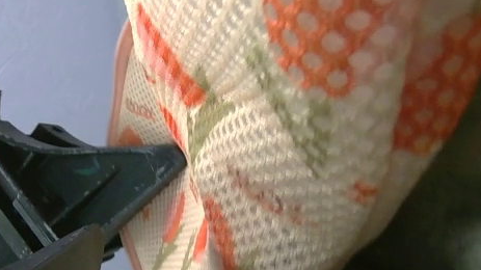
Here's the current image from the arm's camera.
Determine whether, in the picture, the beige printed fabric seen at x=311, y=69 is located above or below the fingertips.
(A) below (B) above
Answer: B
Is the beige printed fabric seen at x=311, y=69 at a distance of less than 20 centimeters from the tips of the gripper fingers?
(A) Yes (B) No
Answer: A
